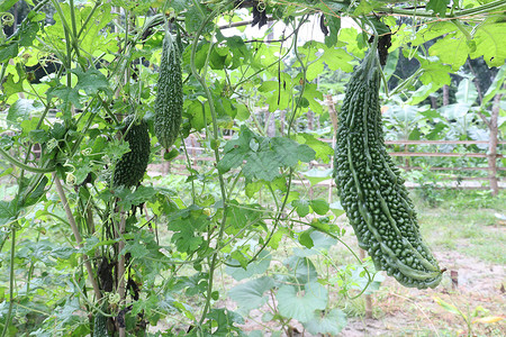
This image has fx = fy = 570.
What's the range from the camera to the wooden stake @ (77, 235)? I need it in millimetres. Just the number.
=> 927
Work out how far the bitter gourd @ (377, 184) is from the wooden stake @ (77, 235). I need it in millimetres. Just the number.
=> 512
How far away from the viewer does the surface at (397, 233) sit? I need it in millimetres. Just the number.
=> 666
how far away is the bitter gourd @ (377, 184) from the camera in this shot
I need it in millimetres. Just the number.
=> 675
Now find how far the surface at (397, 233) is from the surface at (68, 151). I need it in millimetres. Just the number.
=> 473
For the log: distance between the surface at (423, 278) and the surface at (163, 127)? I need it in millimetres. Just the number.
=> 379
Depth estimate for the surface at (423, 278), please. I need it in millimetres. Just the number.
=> 653
